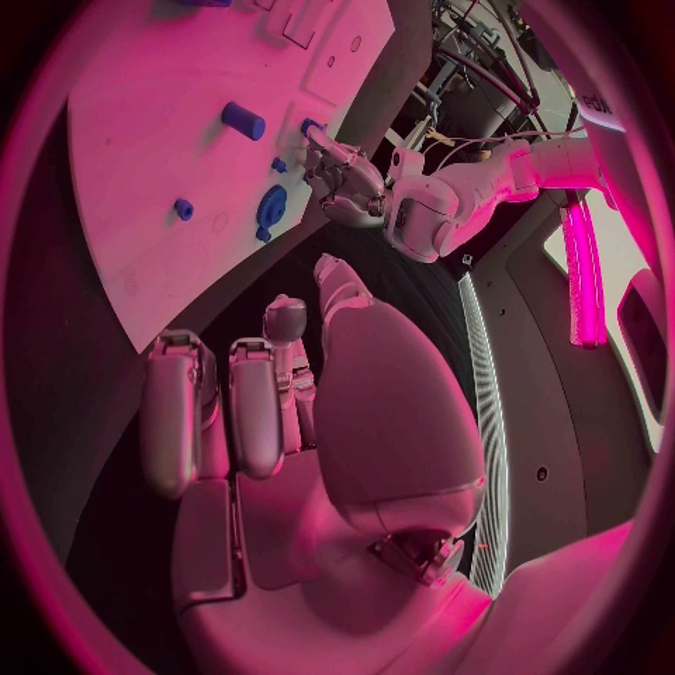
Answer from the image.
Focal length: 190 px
Which of these is closer to the viewer: the point at (478, 377) or the point at (304, 146)?

point at (304, 146)

how far is it the point at (304, 146) to the point at (478, 377)
Measure in centimeters. Number only.

179.0

Can you tell if the point at (234, 242) is more than 10 centimeters away from the camera?

yes

The point at (491, 265) — depth (centimeters)? Number only.

197.7

What's the camera's distance to the point at (182, 308) (centimeters)? Number only.

20.8

How far is the point at (182, 308) located from the point at (234, 242) (centimeters)? Number only.

10.6

The point at (288, 144) and the point at (460, 356): which one is nearer to the camera?

point at (288, 144)

